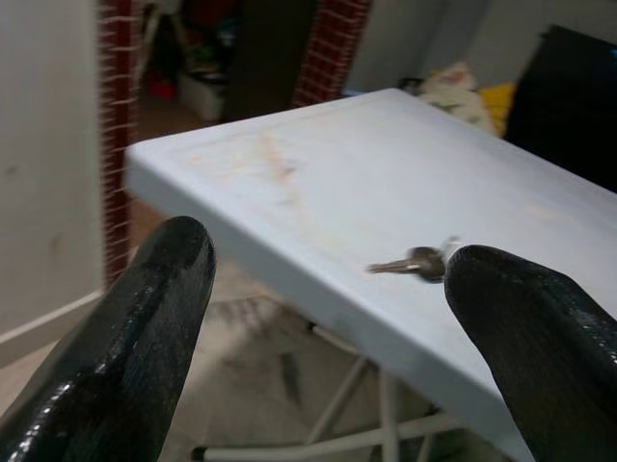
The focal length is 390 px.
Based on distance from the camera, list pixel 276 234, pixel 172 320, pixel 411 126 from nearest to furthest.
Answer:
1. pixel 172 320
2. pixel 276 234
3. pixel 411 126

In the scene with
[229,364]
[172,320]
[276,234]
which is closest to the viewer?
[172,320]

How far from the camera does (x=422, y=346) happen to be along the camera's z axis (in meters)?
0.27

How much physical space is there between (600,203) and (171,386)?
3.183ft

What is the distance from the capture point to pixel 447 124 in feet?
2.80

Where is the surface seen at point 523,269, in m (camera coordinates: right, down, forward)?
(0.043, 0.008, 0.080)

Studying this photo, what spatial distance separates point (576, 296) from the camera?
6.9cm

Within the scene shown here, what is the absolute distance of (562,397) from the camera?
0.211 feet

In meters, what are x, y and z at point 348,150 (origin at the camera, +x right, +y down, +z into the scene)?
(0.051, -0.106, 0.528)

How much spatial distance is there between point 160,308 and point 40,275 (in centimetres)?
94.7

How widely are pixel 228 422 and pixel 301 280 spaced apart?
704mm

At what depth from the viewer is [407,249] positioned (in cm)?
36.6

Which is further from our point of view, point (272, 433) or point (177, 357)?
point (272, 433)

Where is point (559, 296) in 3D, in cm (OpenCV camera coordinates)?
(4.4, 1.2, 6.9)

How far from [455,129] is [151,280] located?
88.2cm

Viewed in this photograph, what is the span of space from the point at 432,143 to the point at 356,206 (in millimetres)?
416

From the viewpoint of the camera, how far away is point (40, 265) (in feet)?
2.70

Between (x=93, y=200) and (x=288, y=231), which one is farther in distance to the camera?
(x=93, y=200)

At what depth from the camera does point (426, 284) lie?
33.0cm

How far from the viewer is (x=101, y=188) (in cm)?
83.9

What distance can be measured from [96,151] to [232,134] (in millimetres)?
499

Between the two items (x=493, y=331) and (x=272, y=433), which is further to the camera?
(x=272, y=433)

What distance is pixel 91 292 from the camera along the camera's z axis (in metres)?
0.95
